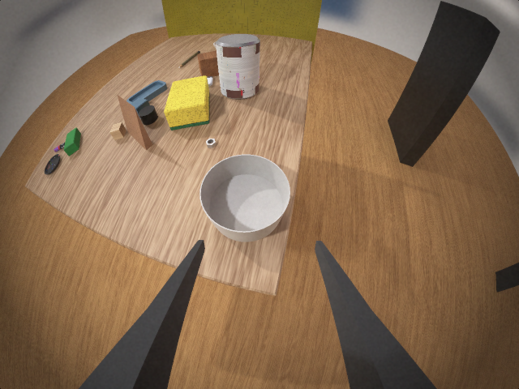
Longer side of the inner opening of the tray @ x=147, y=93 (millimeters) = 81
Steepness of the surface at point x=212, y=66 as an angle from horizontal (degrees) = 90
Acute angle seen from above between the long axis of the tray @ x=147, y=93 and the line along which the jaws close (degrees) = 55
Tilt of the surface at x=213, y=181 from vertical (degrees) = 5
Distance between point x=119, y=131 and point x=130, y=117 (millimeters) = 53
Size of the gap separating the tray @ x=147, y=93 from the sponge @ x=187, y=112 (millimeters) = 59
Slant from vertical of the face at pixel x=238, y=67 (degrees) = 0
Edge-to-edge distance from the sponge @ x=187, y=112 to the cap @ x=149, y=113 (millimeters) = 32
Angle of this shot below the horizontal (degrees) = 60
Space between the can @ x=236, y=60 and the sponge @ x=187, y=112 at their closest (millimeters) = 23
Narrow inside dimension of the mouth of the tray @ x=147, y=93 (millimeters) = 37
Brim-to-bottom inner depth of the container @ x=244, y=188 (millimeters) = 33
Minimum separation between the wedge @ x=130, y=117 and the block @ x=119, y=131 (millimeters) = 6
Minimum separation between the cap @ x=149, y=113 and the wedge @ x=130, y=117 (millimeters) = 17
